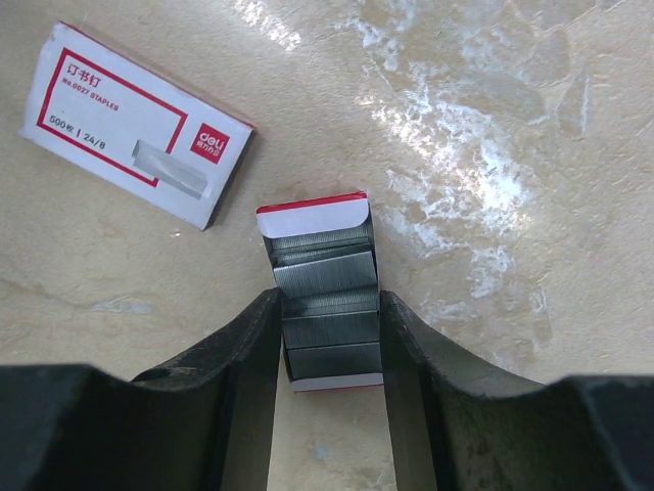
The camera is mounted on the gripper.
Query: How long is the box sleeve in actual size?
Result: 2.7 inches
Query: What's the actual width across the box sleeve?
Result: 1.5 inches
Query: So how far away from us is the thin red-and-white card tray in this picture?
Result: 5.2 inches
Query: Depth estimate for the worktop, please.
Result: 5.5 inches
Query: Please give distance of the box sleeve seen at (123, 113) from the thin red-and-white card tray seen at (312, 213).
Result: 2.7 inches
